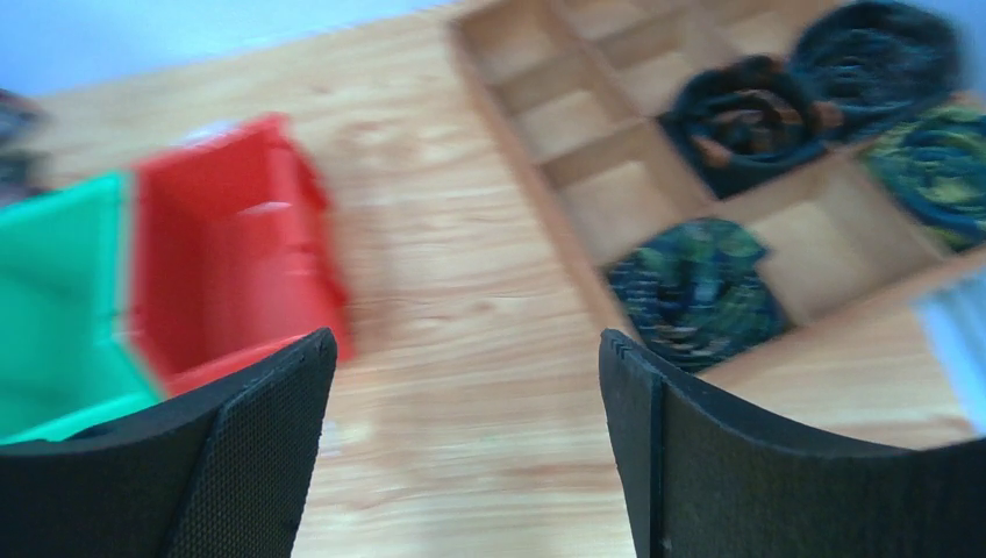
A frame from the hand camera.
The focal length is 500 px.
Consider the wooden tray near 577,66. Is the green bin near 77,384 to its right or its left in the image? left
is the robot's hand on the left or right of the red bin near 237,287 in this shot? right
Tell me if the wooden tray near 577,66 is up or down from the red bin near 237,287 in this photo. up
